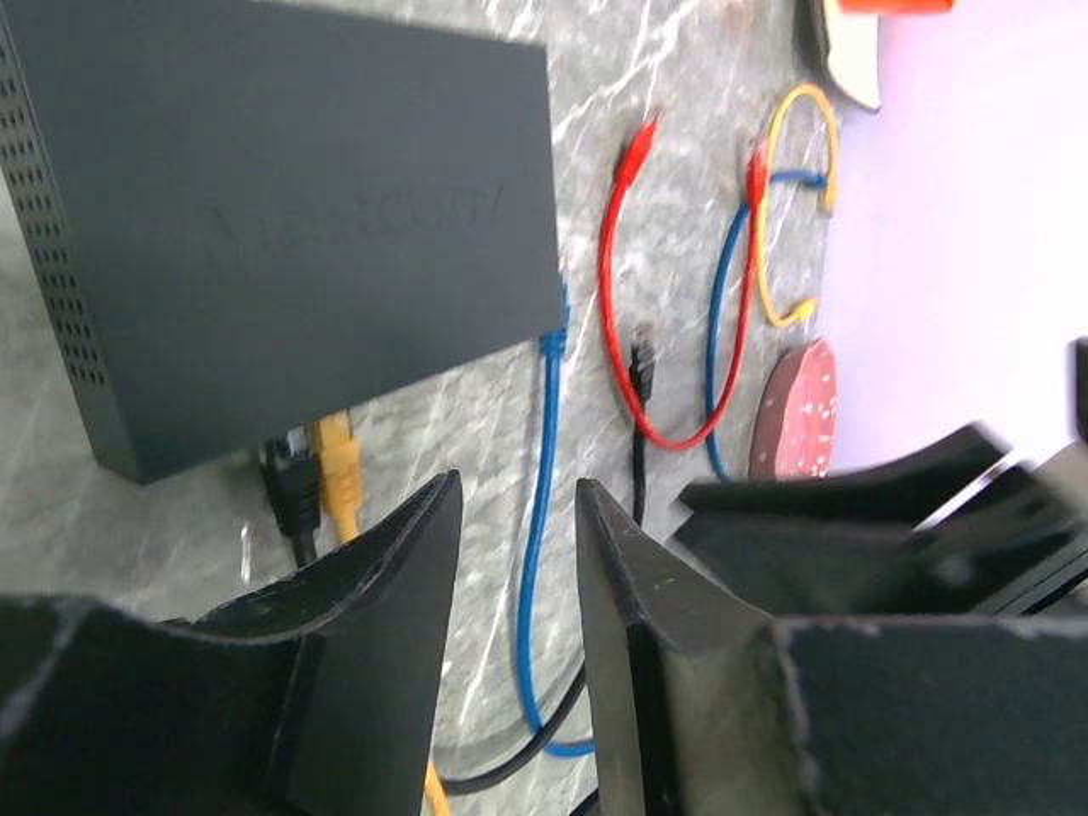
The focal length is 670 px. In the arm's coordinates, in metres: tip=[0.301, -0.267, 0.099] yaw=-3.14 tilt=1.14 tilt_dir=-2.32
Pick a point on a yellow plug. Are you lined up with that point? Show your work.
Yellow plug: pixel (334, 442)
Going straight down, the gripper lands at: (324, 452)
Error right in the image: about 0.003 m
Error up in the image: about 0.003 m
Image right, in the arm's axes = (cos(yaw), sin(yaw)) = (cos(-3.14), sin(-3.14)) = (-1.000, -0.002)
Image up, in the arm's axes = (-sin(yaw), cos(yaw)) = (0.002, -1.000)
Move = error right * image right + error up * image up = 0.003 * (-1.000, -0.002) + 0.003 * (0.002, -1.000) = (-0.003, -0.003) m
Target = tip + move = (0.301, -0.267) + (-0.003, -0.003) = (0.298, -0.270) m
Distance to move = sqrt((-0.003)^2 + (-0.003)^2) = 0.004 m
Lined up (within 0.02 m)? 0.004 < 0.02, so yes
